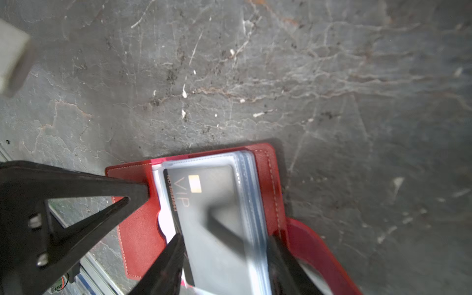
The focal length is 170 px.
Query: For alignment with the strap seen at column 319, row 245, is a left correction of the hand required? Write 1 for yes and 0 for no.
Result: 0
Query: For alignment with the dark credit card seen at column 204, row 204, is a left correction of the hand required? Write 1 for yes and 0 for no.
Result: 1
Query: In this camera frame, is the dark credit card seen at column 204, row 204 above or below where the gripper is pointing, i.e. should it move up or down?
Result: up
